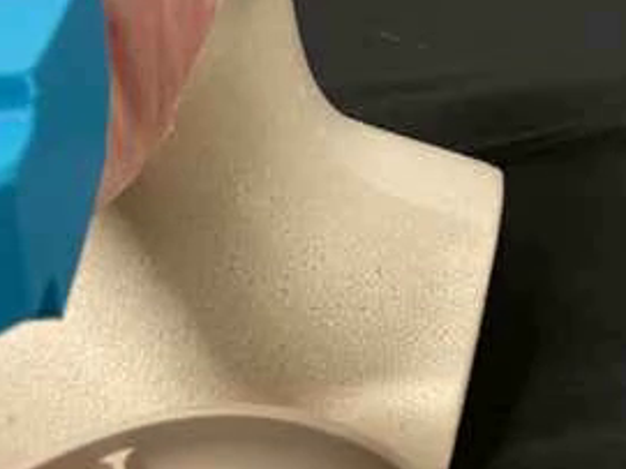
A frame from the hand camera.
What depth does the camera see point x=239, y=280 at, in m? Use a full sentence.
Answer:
The distance from the camera to point x=239, y=280 is 0.332 m.
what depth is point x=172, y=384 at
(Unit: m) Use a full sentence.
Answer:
Relative to the camera, point x=172, y=384 sits at a depth of 0.338 m.
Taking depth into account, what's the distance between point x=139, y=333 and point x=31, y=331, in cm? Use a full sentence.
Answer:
The real-world distance between point x=139, y=333 and point x=31, y=331 is approximately 3.9 cm.
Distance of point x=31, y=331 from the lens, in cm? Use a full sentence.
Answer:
Point x=31, y=331 is at a depth of 35.3 cm.
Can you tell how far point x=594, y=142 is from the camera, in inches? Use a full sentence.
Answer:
From the lens, point x=594, y=142 is about 19.4 in away.
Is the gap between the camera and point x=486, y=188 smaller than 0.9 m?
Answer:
yes
